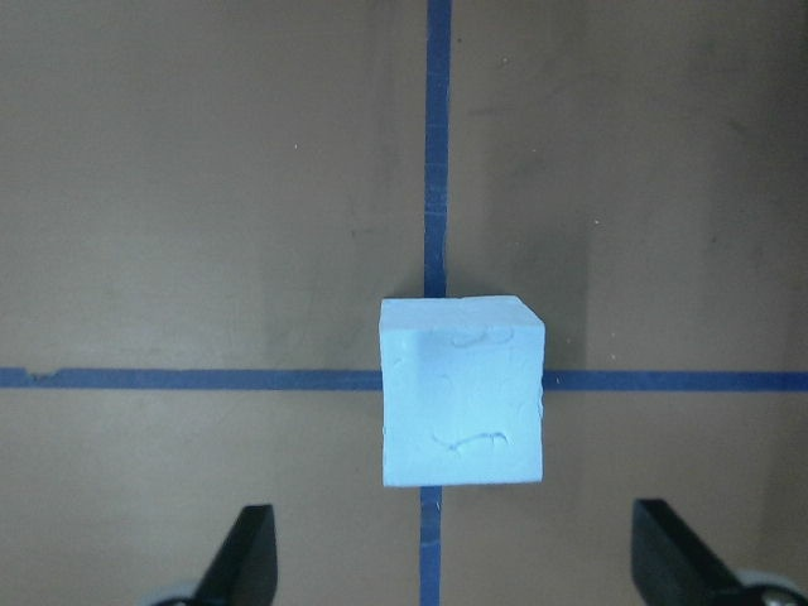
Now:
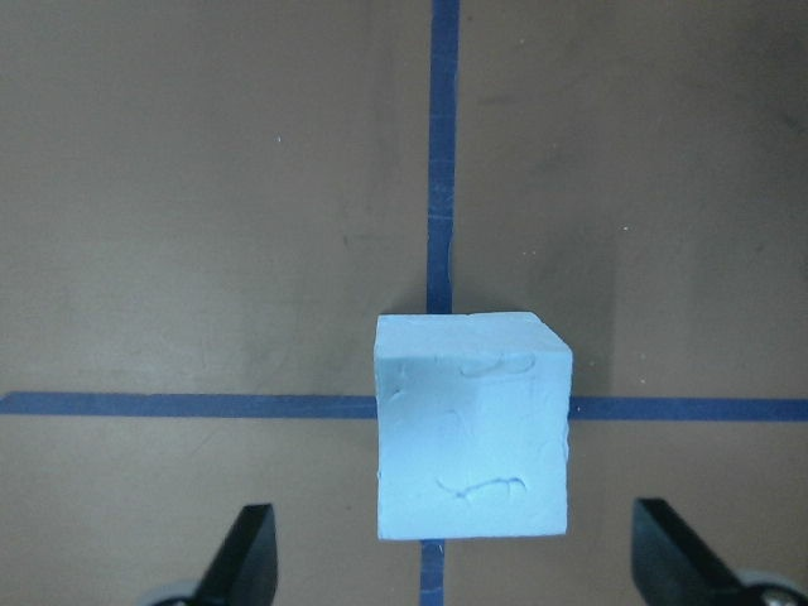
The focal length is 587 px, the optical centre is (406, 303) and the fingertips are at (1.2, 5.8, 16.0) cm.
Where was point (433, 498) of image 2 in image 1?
[430, 450]
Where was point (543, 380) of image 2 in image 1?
[520, 350]
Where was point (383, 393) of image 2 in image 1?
[386, 362]
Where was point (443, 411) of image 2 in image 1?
[437, 376]
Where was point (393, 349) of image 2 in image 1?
[395, 325]
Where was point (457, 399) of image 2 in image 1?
[449, 366]
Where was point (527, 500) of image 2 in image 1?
[508, 452]
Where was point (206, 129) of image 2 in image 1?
[231, 138]
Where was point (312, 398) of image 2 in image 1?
[325, 372]
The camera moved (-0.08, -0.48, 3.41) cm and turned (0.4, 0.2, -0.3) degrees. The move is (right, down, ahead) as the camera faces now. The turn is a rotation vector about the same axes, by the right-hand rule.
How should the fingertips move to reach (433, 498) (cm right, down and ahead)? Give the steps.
In image 1: (430, 450)
Lens distortion: small
With the camera's turn undone = (430, 450) rotated by (-0.4, -0.2, 0.3) degrees = (427, 454)
Disparity in y = 454 - 498 = -44 px
Pixels from centre = 454 - 303 = 151 px
Depth = (focal length * move down - pixels from centre * move ahead) / disparity = (587 * (-0.48) - 151 * 3.41) / (-44) = (-281.76 - 514.91) / (-44) = -796.67 / (-44) = 18.1 cm
Right of the camera = (x - centre x) * depth / focal length = (433 - 406) * 18.1 / 587 = 0.8 cm
Down from the camera = (y - centre y) * depth / focal length = (498 - 303) * 18.1 / 587 = 6.0 cm
From the fingertips = (right, down, depth) - fingertips = (0.8, 6.0, 18.1) - (1.2, 5.8, 16.0) = (-0.4, 0.2, 2.1) cm
Between the fingers? no
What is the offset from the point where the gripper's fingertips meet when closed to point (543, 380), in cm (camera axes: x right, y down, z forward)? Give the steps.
In image 1: (520, 350)
Lens distortion: small
With the camera's turn undone = (520, 350) rotated by (-0.4, -0.2, 0.3) degrees = (518, 355)
Disparity in x = 518 - 543 = -25 px
Pixels from centre = 518 - 406 = 112 px
Depth = (focal length * move right - pixels from centre * move ahead) / disparity = (587 * (-0.08) - 112 * 3.41) / (-25) = (-46.96 - 381.92) / (-25) = -428.88 / (-25) = 17.2 cm
Right of the camera = (x - centre x) * depth / focal length = (543 - 406) * 17.2 / 587 = 4.0 cm
Down from the camera = (y - centre y) * depth / focal length = (380 - 303) * 17.2 / 587 = 2.3 cm
From the fingertips = (right, down, depth) - fingertips = (4.0, 2.3, 17.2) - (1.2, 5.8, 16.0) = (2.8, -3.5, 1.2) cm
Between the fingers? no
